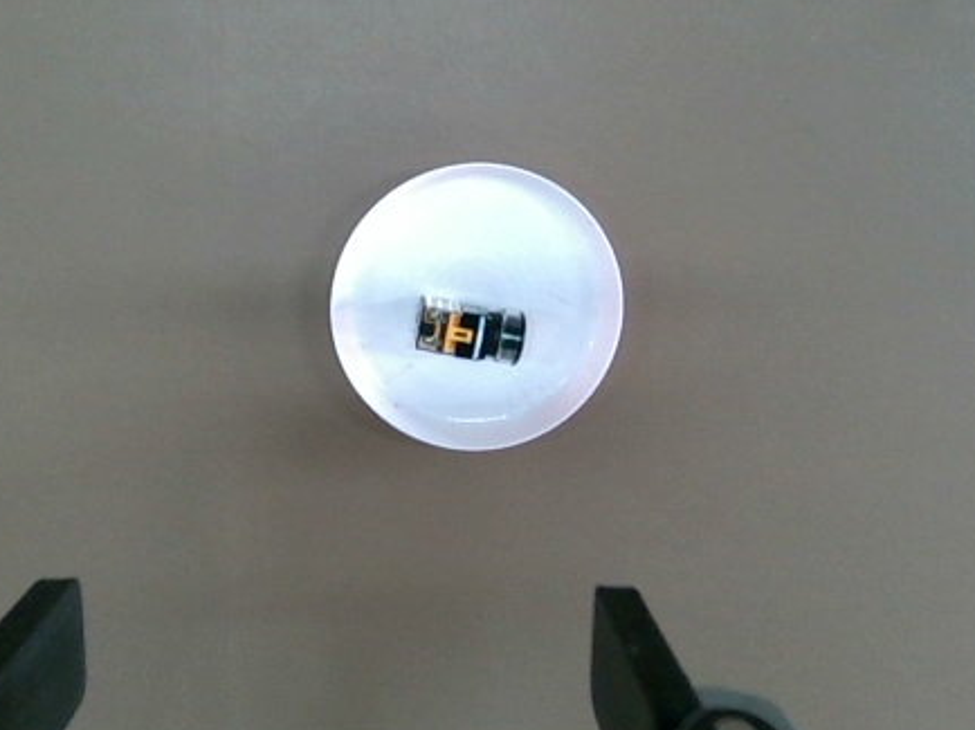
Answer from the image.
### Tell me how far the end effector's fingertips are from the switch at pixel (468, 335).
A: 0.642 m
B: 0.375 m
B

